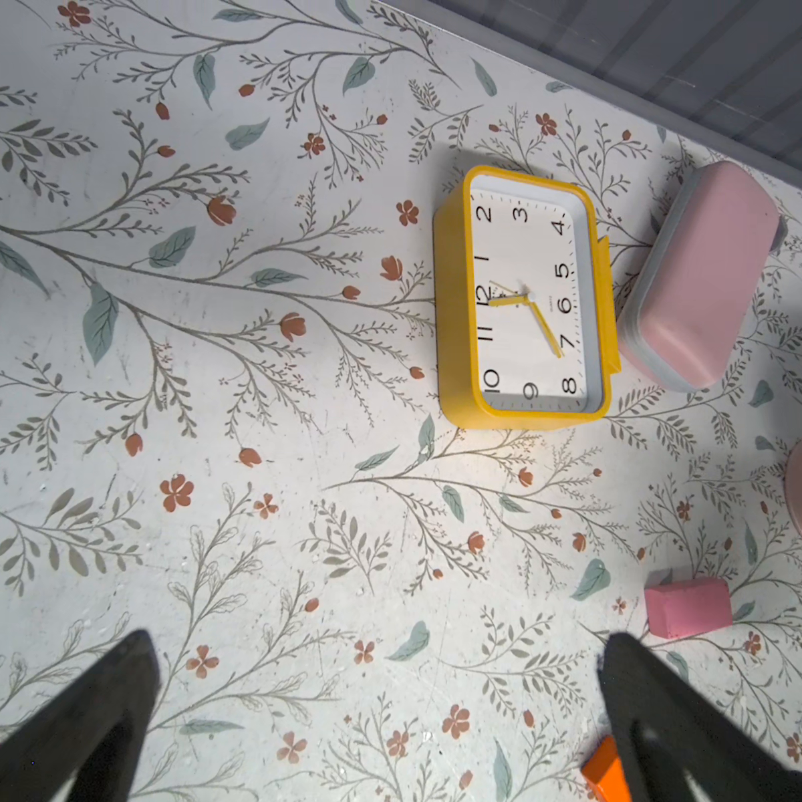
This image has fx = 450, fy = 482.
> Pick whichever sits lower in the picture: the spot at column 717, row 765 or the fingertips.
The spot at column 717, row 765.
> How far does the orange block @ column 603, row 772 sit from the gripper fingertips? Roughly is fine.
~27 centimeters.
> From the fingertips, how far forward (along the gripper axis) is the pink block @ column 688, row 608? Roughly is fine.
~15 centimeters.
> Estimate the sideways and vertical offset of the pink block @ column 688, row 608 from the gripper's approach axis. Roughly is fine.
20 centimeters to the right, 16 centimeters down.
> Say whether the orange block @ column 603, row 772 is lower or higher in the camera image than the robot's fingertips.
Lower.
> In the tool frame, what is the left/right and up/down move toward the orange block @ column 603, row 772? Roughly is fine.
13 centimeters to the right, 22 centimeters down.
